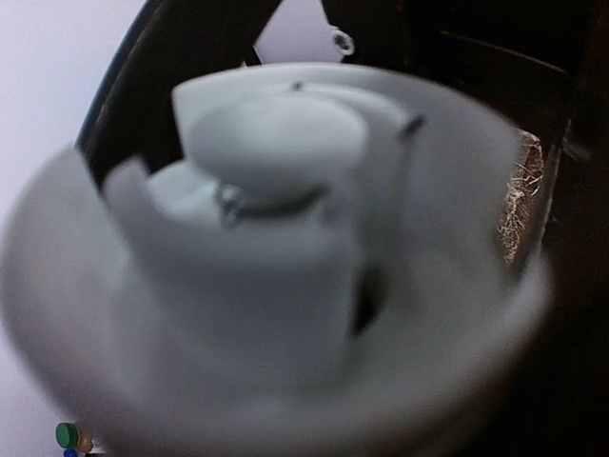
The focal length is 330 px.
<question>I'm wondering how far pixel x=23, y=113 is from pixel x=34, y=148. Give it in cm. Round it.</question>
<answer>Around 6 centimeters, point to point.</answer>
<question>Quick one: depth of pixel x=46, y=30 in cm? Round it.</question>
<answer>Pixel x=46, y=30 sits about 36 centimeters away.</answer>
<question>I'd like to know the distance between pixel x=30, y=92 and pixel x=107, y=13. Give it in cm. Round it.</question>
<answer>Estimated: 22 centimeters.</answer>
<question>Where along the depth axis is pixel x=23, y=113, counting from the camera in cm? Round it.</question>
<answer>Approximately 37 centimeters.</answer>
<question>Is the separation between pixel x=34, y=148 and the camera under 70 centimeters?</question>
<answer>Yep</answer>
<question>Seen from the camera, which is farther off, pixel x=30, y=92 or pixel x=107, y=13?</question>
<answer>It would be pixel x=107, y=13.</answer>
<question>what is distance of pixel x=68, y=89 to the camera
Give it in cm. Round it.</question>
<answer>I'd estimate 43 centimeters.</answer>
<question>dist pixel x=32, y=390 to pixel x=68, y=89 in cm? Round it.</question>
<answer>~54 centimeters</answer>
